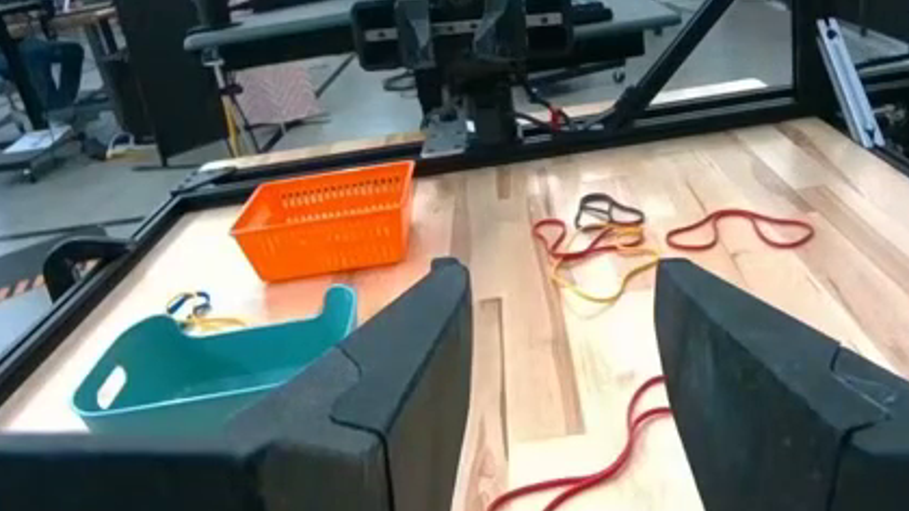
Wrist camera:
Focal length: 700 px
The teal basket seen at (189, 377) sits on which side of the fingers, left or right?
(A) left
(B) right
A
How much farther forward along the gripper's pointing direction is the teal basket than the fingertips?
(A) 29.1 cm
(B) 16.1 cm
(C) 52.6 cm
A
up/down in my cam frame to face the teal basket
(A) down
(B) up
A
